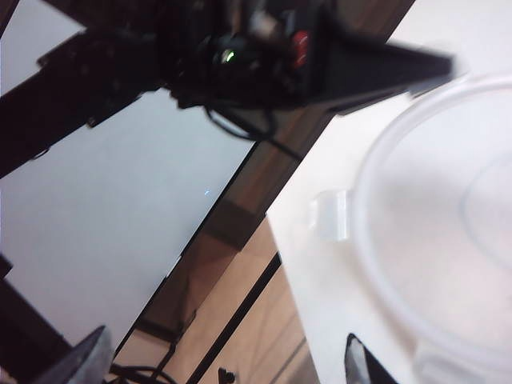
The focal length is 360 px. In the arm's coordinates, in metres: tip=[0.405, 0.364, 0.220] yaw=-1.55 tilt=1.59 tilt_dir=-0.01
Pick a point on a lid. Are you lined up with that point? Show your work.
Lid: at (430, 220)
Where the gripper would land if lowered straight down: below the image
Error right in the image ≈ 0.005 m
Error up in the image ≈ 0.196 m
Image right, in the arm's axes = (cos(yaw), sin(yaw)) = (cos(-1.55), sin(-1.55)) = (0.021, -1.000)
Image up, in the arm's axes = (-sin(yaw), cos(yaw)) = (1.000, 0.021)
Move = error right × image right + error up × image up = 0.005 × (0.021, -1.000) + 0.196 × (1.000, 0.021) = (0.196, -0.001) m
New position = tip + move = (0.405, 0.364) + (0.196, -0.001) = (0.601, 0.363) m
Distance to move = √(0.196² + (-0.001)²) = 0.196 m
Lined up (within 0.02 m)? 0.196 ≥ 0.02, so no
